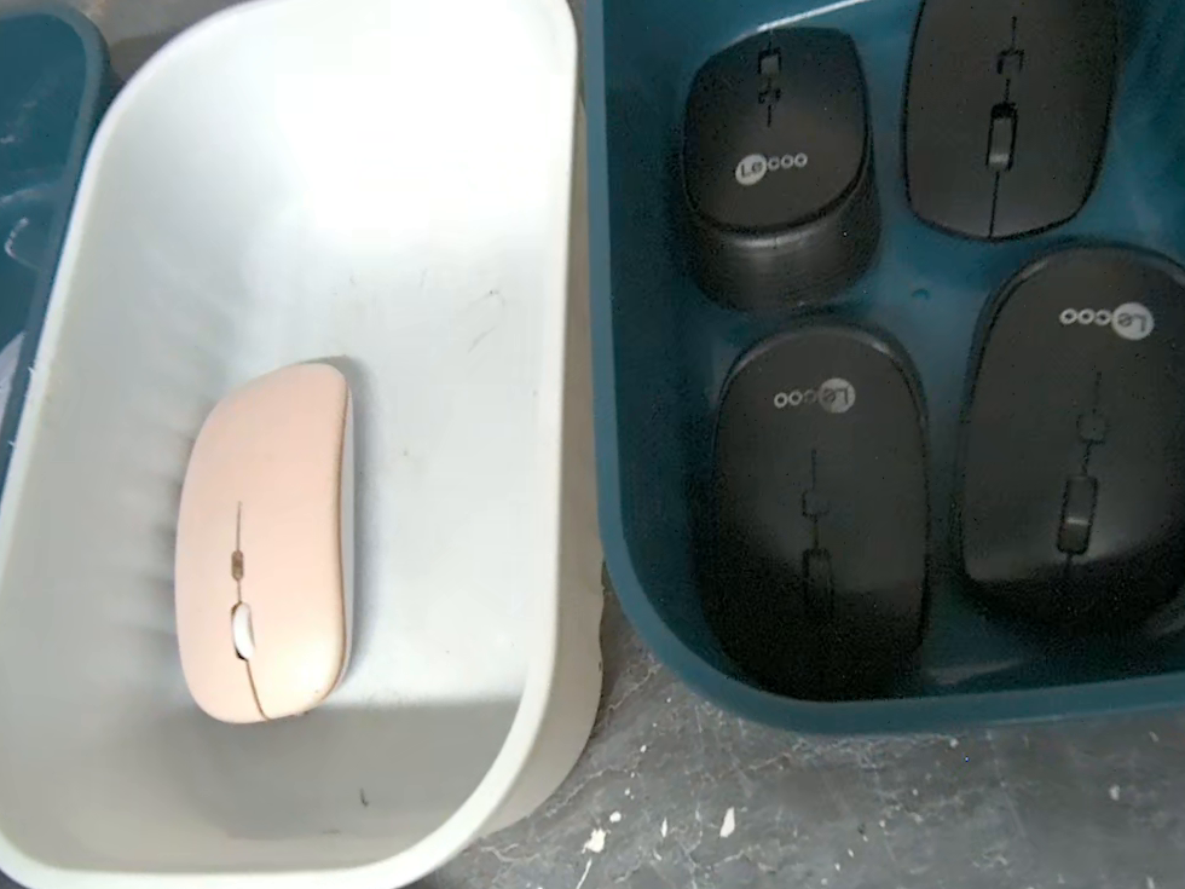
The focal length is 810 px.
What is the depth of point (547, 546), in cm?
17.6
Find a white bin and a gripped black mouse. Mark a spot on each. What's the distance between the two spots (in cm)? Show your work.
White bin: pixel (331, 200), depth ≈ 29.5 cm
Gripped black mouse: pixel (1097, 356), depth ≈ 19.5 cm
Offset across the image ≈ 23.9 cm
Depth offset = 29.5 − 19.5 = 10.0 cm
Distance = √(offset across the image² + depth offset²) = √(23.9² + 10.0²) = 25.9 cm
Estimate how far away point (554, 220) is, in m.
0.201
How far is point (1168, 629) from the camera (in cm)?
19.6
